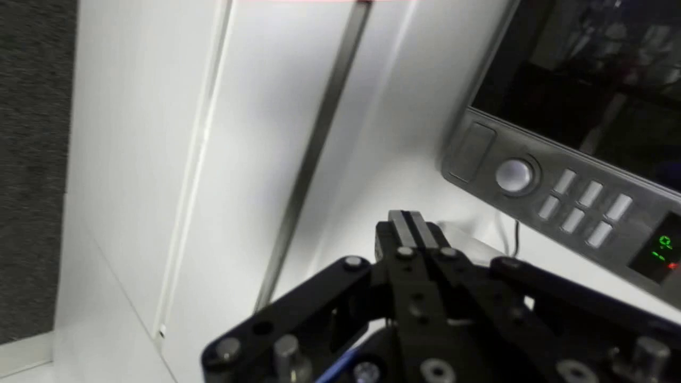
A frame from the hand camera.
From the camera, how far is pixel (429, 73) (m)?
0.348
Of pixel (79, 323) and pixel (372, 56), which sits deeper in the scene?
pixel (79, 323)
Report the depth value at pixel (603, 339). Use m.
0.104
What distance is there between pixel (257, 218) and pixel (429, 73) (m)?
0.218
